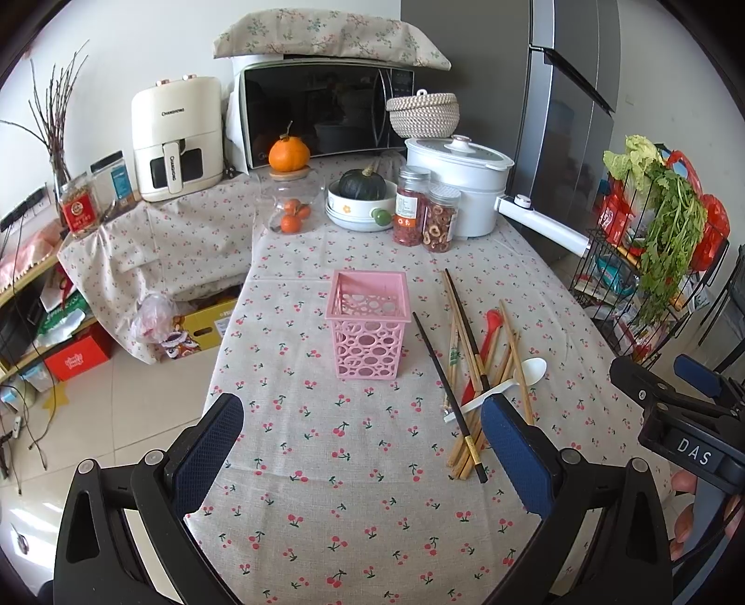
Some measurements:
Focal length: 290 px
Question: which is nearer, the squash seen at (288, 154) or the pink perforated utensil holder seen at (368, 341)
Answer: The pink perforated utensil holder

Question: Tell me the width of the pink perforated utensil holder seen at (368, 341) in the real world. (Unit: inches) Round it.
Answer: ~3 in

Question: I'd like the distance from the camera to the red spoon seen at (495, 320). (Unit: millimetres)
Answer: ~395 mm

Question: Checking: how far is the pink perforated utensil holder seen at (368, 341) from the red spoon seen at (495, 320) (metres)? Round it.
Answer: ~0.22 m

